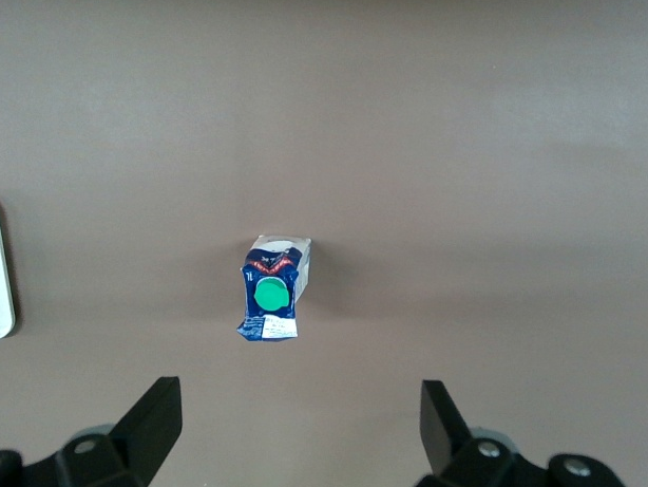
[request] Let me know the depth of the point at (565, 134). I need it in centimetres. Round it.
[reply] 57 centimetres
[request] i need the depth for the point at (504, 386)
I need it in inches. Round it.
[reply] 25 inches
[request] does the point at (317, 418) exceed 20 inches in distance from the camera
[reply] yes
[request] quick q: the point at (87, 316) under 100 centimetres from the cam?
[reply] yes
